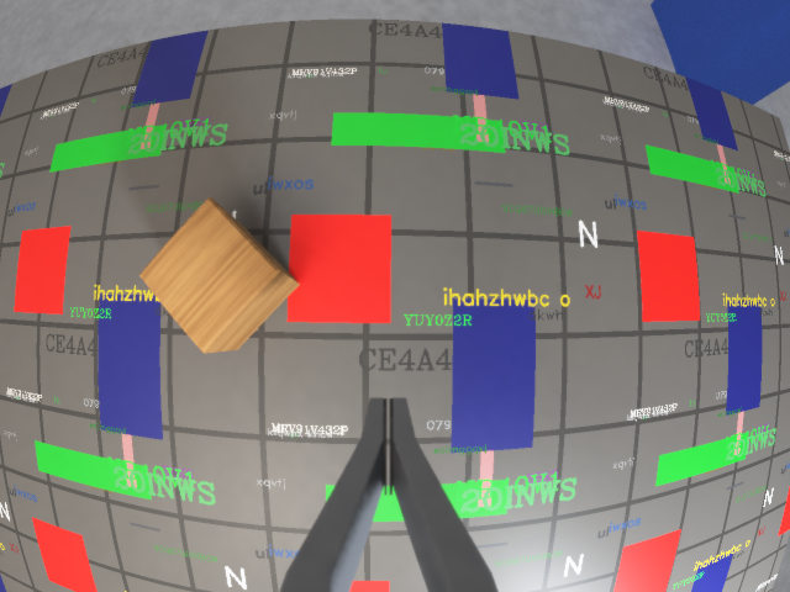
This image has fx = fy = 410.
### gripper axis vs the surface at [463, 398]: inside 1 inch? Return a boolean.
false

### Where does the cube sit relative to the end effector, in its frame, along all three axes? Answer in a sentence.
The TCP reaches the cube after a tool-frame translation of 2.7 inches left, 1.4 inches up and 1.6 inches forward.

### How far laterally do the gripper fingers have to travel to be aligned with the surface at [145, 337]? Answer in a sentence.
The horizontal offset in the image from the tool tip to the surface at [145, 337] is 5.3 inches left.

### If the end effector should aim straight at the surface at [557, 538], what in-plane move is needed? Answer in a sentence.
To point right at the surface at [557, 538], I need to shift 3.9 inches right and 4.7 inches down.

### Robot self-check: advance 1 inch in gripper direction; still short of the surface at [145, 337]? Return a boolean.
true

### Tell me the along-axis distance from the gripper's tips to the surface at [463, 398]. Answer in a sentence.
Only counting the approach direction, the surface at [463, 398] is forward of the fingertip plane by 2.4 inches.

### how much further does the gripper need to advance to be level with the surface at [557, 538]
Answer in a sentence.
In the gripper's forward direction, the gap from the tips to the surface at [557, 538] measures 0.8 inches.

